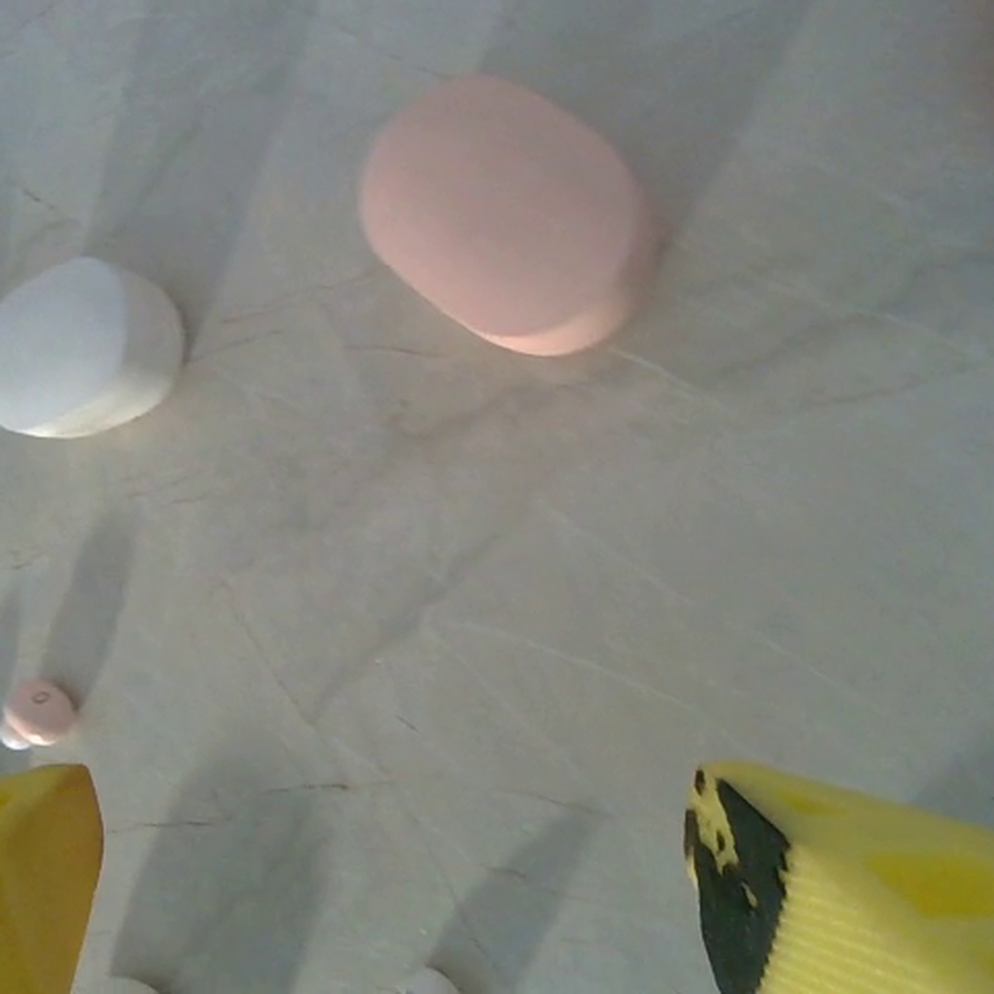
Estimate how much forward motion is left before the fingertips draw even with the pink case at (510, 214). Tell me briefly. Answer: Approximately 8.6 cm.
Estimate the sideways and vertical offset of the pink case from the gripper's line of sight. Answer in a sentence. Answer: Translate 2.2 cm to the right and 5.4 cm up.
